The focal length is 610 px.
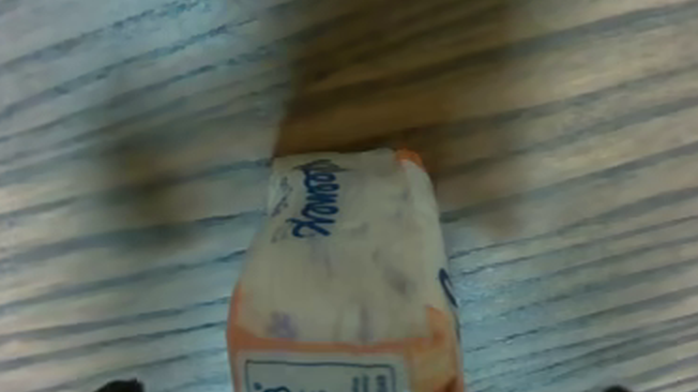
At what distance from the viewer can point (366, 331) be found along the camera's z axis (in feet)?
0.236

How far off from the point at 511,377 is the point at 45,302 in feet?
0.318

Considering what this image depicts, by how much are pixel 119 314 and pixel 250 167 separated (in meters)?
0.041

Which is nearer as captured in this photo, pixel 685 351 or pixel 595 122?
pixel 595 122

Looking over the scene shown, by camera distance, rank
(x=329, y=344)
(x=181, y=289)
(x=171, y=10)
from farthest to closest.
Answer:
1. (x=181, y=289)
2. (x=171, y=10)
3. (x=329, y=344)

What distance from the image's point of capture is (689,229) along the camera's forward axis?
118 millimetres

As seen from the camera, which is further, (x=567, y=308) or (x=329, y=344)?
(x=567, y=308)

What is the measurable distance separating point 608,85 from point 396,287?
0.059 metres

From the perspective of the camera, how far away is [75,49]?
10.1cm

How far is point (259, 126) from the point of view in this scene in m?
0.107

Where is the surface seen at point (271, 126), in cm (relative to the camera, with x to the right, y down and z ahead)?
(-1.4, -1.2, 10.7)

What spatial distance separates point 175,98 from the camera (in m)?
0.105

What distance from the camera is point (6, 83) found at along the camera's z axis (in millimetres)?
103

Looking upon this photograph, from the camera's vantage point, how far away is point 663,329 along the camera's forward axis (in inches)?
5.03

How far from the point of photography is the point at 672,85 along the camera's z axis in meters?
0.106

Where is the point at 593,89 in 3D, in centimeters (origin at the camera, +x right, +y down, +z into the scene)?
(4.4, -1.9, 10.6)

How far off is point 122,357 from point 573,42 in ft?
0.347
